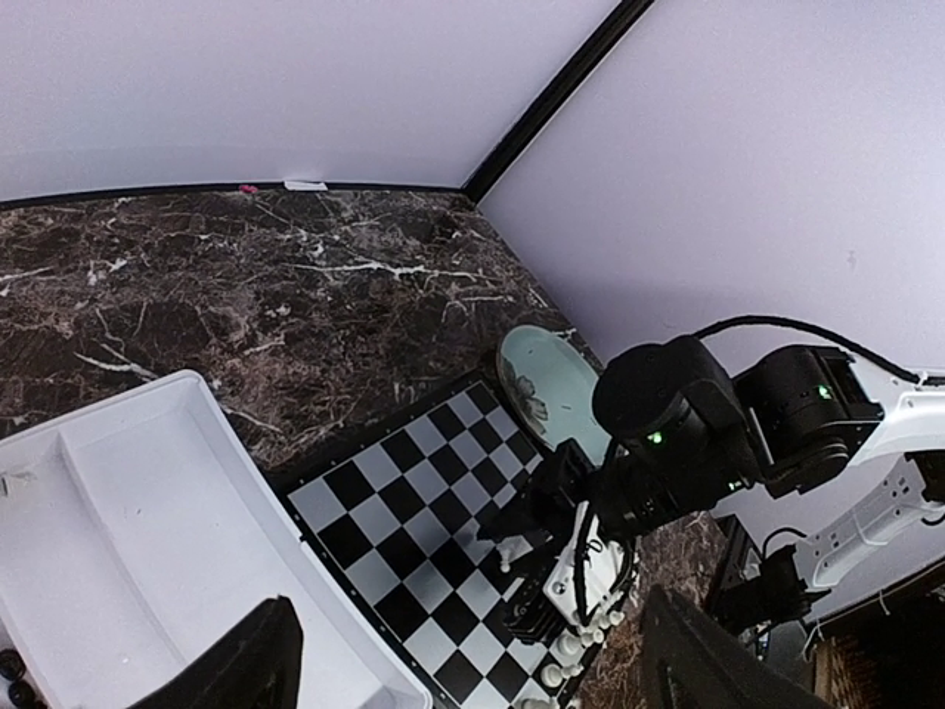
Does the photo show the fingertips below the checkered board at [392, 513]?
yes
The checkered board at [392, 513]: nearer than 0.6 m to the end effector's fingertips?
yes
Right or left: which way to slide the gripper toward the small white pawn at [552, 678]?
right
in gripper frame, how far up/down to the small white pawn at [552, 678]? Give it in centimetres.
down: 28.2 cm
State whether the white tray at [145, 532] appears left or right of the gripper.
left
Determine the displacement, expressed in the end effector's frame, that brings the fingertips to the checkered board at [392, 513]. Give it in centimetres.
left: 5.5 cm / down: 17.0 cm / forward: 22.5 cm
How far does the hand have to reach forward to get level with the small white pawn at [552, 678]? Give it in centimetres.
14.6 cm
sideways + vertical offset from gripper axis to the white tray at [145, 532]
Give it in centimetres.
left: 19.8 cm / down: 11.8 cm
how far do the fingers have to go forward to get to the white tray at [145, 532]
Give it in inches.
5.1 in
